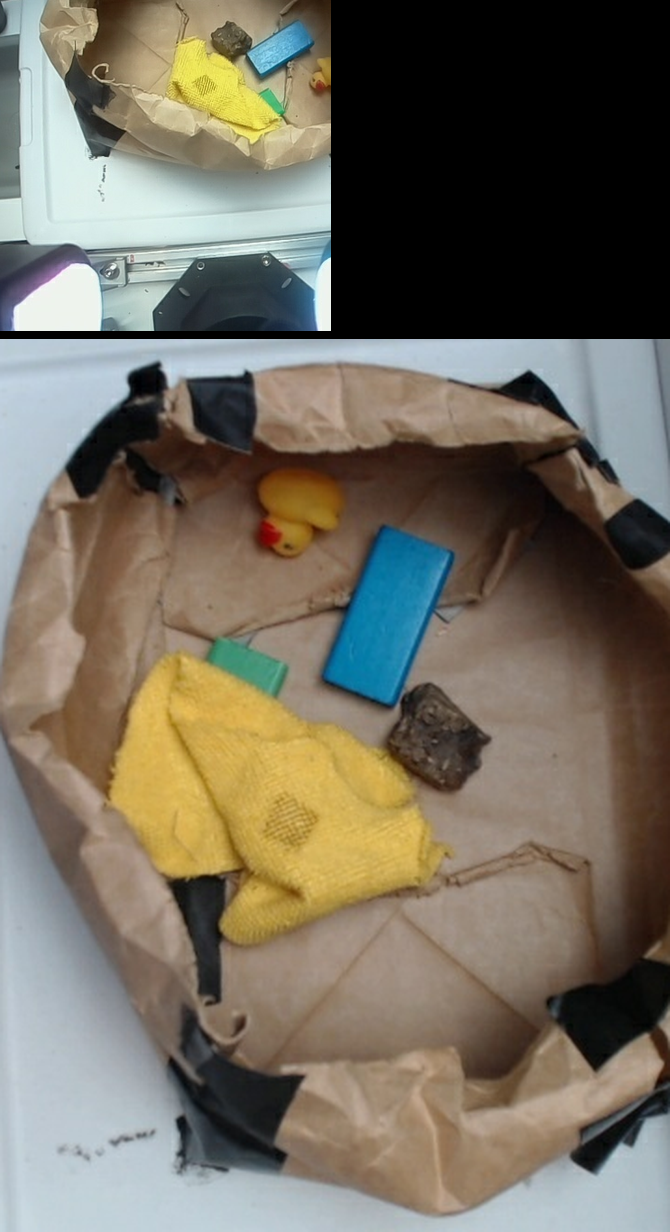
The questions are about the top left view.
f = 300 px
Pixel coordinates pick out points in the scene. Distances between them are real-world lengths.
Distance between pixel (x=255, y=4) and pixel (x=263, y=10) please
9 millimeters
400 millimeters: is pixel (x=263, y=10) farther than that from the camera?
No
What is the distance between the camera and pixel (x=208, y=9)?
287 millimeters
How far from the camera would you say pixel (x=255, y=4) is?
282 millimeters
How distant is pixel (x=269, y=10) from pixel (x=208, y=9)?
61 millimeters
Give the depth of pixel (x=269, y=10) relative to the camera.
280 millimeters
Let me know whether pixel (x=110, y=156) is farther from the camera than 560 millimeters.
No
